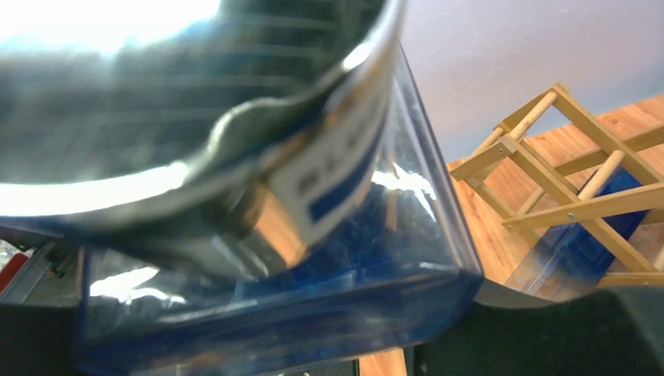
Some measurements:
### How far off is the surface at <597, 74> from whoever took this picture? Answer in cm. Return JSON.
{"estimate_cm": 66.6}

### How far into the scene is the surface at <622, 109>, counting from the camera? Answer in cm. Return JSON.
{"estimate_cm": 65.6}

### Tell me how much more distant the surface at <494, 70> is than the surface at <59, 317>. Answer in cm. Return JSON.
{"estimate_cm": 62.9}

